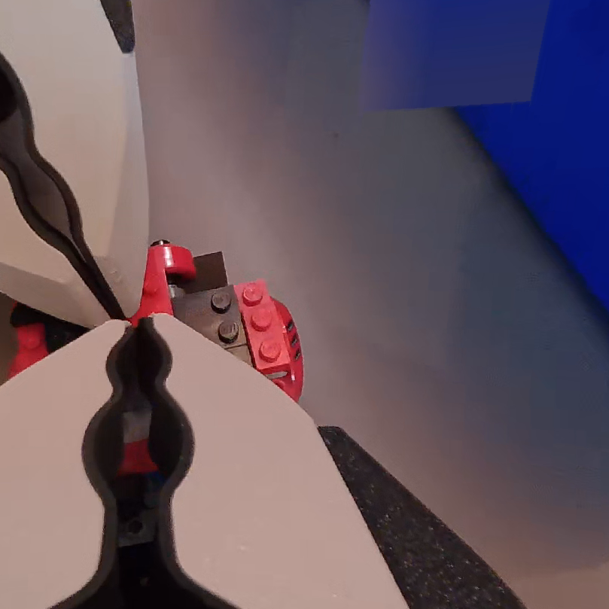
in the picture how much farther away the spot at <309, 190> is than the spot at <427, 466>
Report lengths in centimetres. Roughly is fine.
3 cm
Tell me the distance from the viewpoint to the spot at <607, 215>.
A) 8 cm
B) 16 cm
B)
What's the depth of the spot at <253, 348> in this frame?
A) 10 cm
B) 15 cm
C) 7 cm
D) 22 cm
B)
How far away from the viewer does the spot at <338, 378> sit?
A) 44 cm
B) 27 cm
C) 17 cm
C)
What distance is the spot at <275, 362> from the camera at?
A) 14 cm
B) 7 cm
A)
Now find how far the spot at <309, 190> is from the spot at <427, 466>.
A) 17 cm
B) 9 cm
B)
